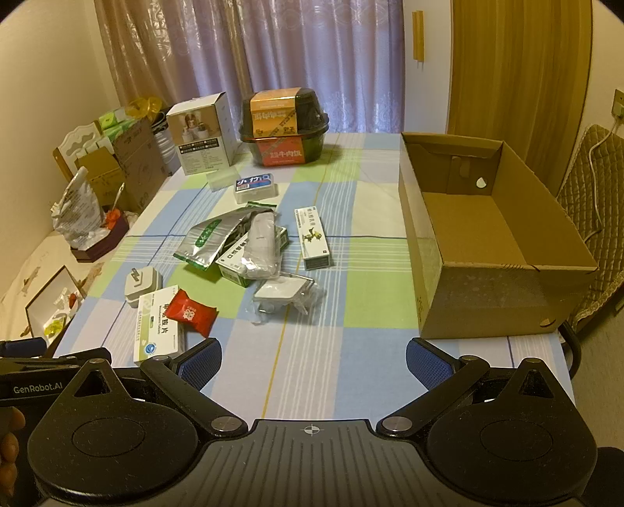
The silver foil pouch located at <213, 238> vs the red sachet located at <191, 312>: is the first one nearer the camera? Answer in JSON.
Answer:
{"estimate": false}
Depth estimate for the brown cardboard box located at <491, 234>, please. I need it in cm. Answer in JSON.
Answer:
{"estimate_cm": 44}
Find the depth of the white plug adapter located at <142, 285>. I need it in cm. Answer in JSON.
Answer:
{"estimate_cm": 41}
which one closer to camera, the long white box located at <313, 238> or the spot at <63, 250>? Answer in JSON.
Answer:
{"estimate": "long white box located at <313, 238>"}
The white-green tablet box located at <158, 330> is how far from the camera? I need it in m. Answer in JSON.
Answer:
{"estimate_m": 0.35}
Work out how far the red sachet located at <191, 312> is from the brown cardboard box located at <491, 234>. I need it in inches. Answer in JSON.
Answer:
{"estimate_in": 20}
